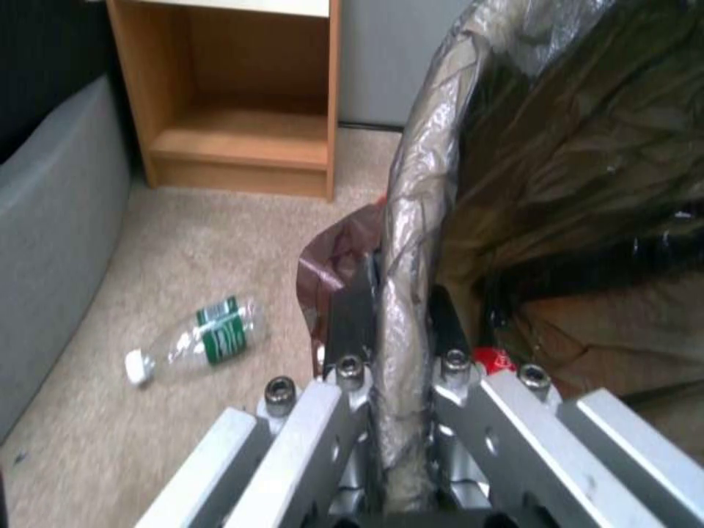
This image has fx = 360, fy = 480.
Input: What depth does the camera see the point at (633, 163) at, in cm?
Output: 15.5 centimetres
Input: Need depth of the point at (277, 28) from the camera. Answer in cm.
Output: 89.4 centimetres
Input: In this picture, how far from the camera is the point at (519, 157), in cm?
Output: 15.4 centimetres
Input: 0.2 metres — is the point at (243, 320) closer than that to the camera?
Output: no
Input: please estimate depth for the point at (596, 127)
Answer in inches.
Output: 5.9 inches
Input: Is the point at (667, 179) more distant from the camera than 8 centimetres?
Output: yes
